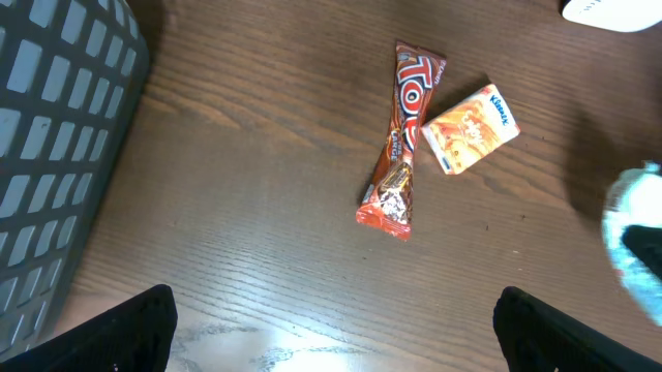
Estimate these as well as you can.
forward distance from the fingertips along the approach axis to the orange packet @ [385, 210]	190 millimetres
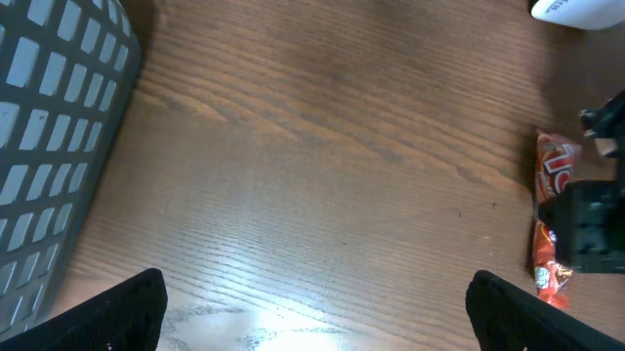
forward distance from the fingertips along the approach axis to the grey plastic basket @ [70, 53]	145 millimetres
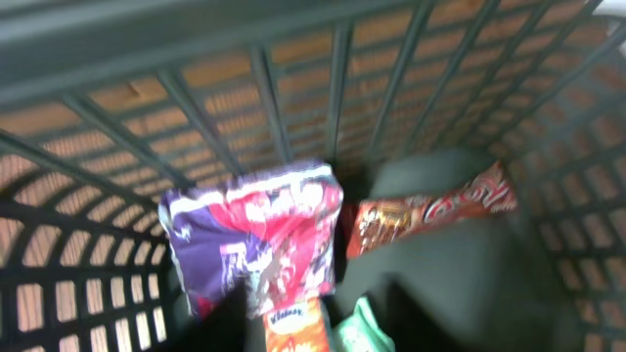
forward distance from the fingertips along the approach axis to the green packet @ [359, 335]	110 millimetres
